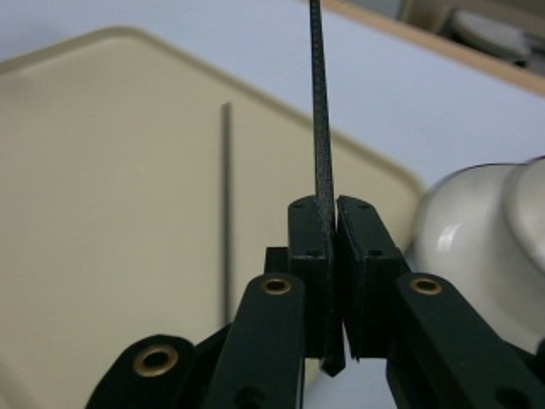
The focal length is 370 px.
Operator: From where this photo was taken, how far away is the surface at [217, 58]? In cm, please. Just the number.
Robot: 41.8
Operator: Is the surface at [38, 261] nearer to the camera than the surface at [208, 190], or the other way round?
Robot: surface at [38, 261]
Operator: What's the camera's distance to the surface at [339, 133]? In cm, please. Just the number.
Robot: 33.6
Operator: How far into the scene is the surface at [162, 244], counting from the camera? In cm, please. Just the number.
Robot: 24.6
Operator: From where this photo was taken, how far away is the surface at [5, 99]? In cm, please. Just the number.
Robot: 34.7
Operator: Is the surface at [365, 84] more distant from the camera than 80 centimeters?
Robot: No
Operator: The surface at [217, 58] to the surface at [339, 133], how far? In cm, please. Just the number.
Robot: 17.8
